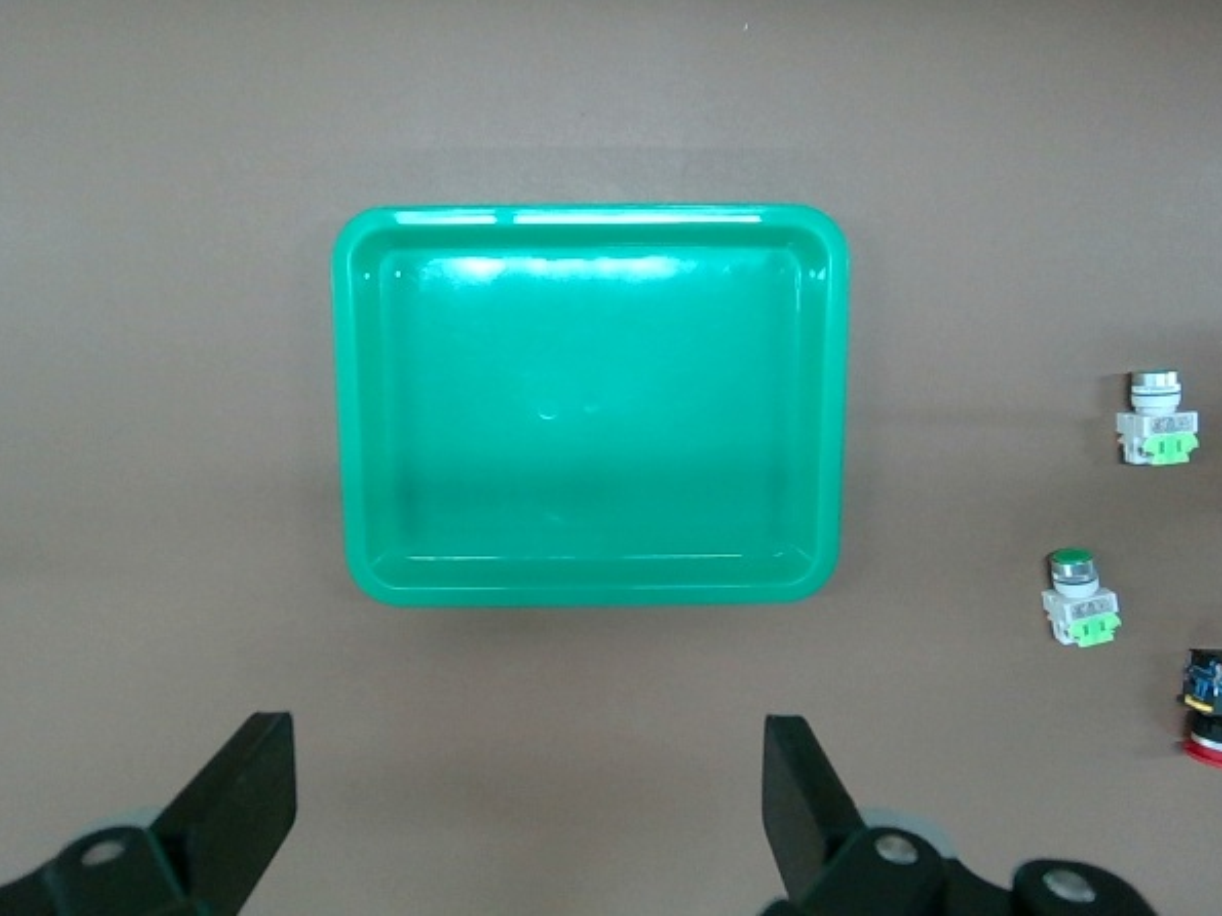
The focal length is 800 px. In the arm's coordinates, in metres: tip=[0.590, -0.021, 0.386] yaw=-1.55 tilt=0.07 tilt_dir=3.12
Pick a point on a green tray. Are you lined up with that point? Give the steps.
Green tray: at (590, 397)
Where the gripper would land: (568, 431)
Error right in the picture ≈ 0.015 m
Error up in the picture ≈ 0.023 m
Picture right, in the arm's axes = (cos(yaw), sin(yaw)) = (cos(-1.55), sin(-1.55)) = (0.021, -1.000)
Picture up, in the arm's axes = (-sin(yaw), cos(yaw)) = (1.000, 0.021)
Move = error right × picture right + error up × picture up = 0.015 × (0.021, -1.000) + 0.023 × (1.000, 0.021) = (0.023, -0.015) m
New position = tip + move = (0.590, -0.021) + (0.023, -0.015) = (0.613, -0.036) m
Length of the move = √(0.023² + (-0.015)²) = 0.027 m
Lined up (within 0.02 m)? 0.027 ≥ 0.02, so no
